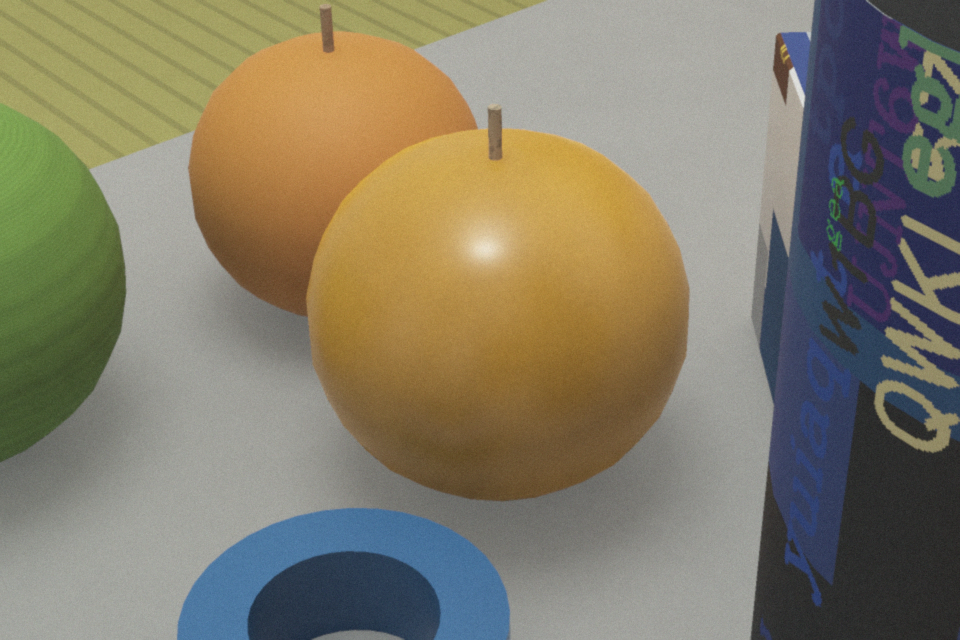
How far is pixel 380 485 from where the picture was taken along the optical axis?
32.9cm

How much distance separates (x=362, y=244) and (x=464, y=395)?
0.034m

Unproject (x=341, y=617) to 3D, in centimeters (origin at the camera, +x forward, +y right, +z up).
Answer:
(29.3, -2.5, -5.3)

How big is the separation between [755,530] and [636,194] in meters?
0.069

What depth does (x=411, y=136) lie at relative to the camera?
1.129 ft

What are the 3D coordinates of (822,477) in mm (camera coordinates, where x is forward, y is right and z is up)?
(180, 38, -17)

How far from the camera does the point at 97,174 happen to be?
0.438 m

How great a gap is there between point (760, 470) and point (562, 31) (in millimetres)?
217

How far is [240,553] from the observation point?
0.934 ft

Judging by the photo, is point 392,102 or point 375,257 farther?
point 392,102

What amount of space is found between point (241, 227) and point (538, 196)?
83 mm

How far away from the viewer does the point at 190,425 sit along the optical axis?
34.6 centimetres

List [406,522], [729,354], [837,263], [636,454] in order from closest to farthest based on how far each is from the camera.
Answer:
1. [837,263]
2. [406,522]
3. [636,454]
4. [729,354]

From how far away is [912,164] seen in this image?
0.495 feet

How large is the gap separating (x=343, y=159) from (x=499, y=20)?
19.1cm

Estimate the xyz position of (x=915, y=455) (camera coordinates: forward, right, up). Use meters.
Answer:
(0.164, 0.044, -0.014)

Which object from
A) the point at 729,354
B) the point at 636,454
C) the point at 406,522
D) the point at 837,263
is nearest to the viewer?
the point at 837,263

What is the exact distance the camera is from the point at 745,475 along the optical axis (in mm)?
329

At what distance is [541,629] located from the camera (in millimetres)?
294

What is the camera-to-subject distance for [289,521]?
0.956 feet

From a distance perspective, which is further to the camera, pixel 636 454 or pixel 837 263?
pixel 636 454

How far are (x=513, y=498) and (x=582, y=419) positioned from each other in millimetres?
28
